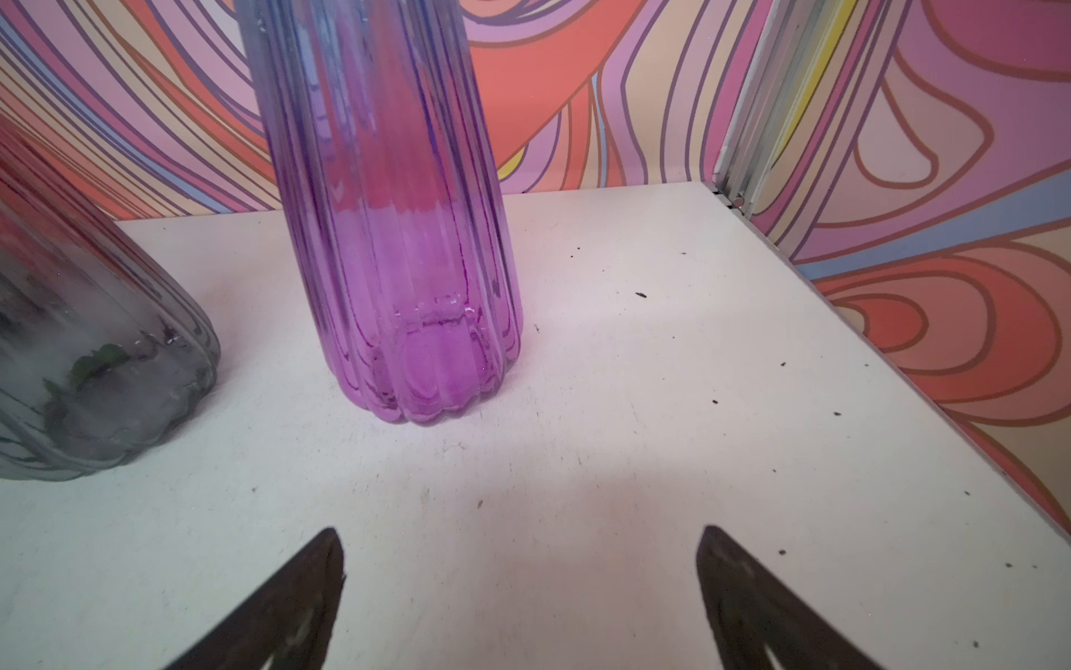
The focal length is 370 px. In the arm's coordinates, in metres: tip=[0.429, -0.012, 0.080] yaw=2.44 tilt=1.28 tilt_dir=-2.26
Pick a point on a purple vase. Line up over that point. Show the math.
Purple vase: at (362, 68)
Going straight down, the gripper lands at: (512, 619)
Gap right in the picture ≈ -0.044 m
Gap up in the picture ≈ 0.105 m
Picture right, in the arm's axes = (cos(yaw), sin(yaw)) = (cos(2.44), sin(2.44)) = (-0.764, 0.645)
Picture up, in the arm's axes = (-sin(yaw), cos(yaw)) = (-0.645, -0.764)
Move = gap right × picture right + gap up × picture up = -0.044 × (-0.764, 0.645) + 0.105 × (-0.645, -0.764) = (-0.034, -0.109) m
Target = tip + move = (0.429, -0.012) + (-0.034, -0.109) = (0.395, -0.121) m
Distance to move = √((-0.034)² + (-0.109)²) = 0.114 m
Lined up to begin with (within 0.02 m)? 0.114 ≥ 0.02, so no
